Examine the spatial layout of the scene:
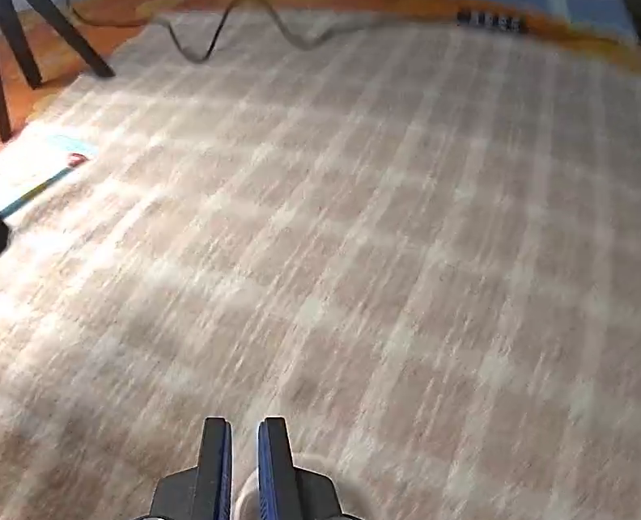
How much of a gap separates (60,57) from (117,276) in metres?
0.40

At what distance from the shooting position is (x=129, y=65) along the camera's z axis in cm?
40.4

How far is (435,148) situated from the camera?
283mm

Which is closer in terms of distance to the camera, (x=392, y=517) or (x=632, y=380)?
(x=392, y=517)

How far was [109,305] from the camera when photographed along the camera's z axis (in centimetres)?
22.1

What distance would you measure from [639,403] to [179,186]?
10.25 inches

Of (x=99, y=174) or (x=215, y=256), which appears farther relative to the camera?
(x=99, y=174)

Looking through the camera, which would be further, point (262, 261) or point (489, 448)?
point (262, 261)

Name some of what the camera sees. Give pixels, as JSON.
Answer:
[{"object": "small white ring-shaped cup", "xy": [254, 494]}]

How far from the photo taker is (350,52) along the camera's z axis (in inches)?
14.64

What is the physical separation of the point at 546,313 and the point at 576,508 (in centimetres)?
8.6

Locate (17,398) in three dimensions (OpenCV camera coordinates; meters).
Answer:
(-0.137, 0.062, 0.190)

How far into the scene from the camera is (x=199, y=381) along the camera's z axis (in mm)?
192

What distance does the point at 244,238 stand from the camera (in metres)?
0.24

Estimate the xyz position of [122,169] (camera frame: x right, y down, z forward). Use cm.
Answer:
(-12.3, -5.9, 29.3)

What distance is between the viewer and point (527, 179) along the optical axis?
0.862 ft

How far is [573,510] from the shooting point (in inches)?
5.84

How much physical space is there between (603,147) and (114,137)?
13.03 inches
